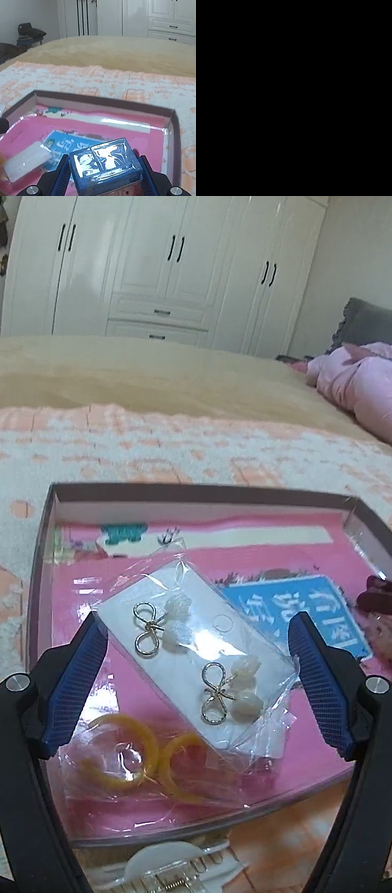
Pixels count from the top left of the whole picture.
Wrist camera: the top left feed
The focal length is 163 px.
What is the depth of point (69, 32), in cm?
295.7
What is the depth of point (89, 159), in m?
0.101
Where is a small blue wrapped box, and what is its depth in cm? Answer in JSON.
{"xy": [106, 170], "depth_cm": 9.4}
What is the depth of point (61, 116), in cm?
31.7
